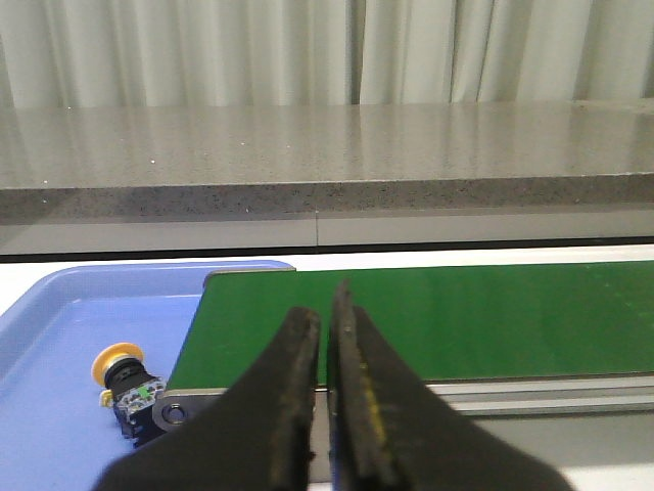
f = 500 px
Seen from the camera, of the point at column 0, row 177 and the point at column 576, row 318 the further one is the point at column 0, row 177.
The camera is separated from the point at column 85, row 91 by 45.3 inches.
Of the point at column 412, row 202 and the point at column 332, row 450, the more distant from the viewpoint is the point at column 412, row 202.
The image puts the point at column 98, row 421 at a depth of 14.3 inches.
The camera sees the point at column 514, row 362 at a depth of 12.5 inches.
